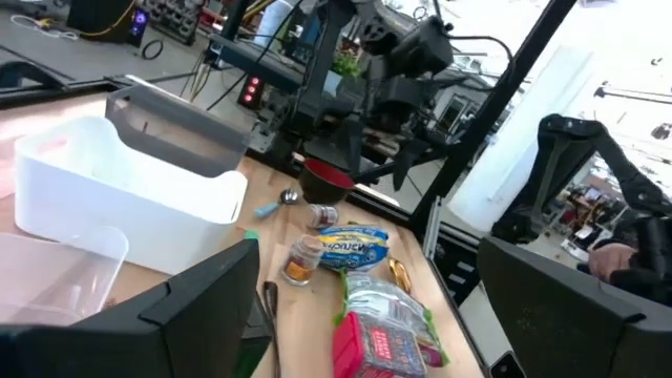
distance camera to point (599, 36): 135.9 inches
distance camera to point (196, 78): 50.8 inches
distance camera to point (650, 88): 135.9 inches
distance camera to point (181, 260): 13.5 inches
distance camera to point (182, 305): 2.6 inches
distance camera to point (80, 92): 23.3 inches
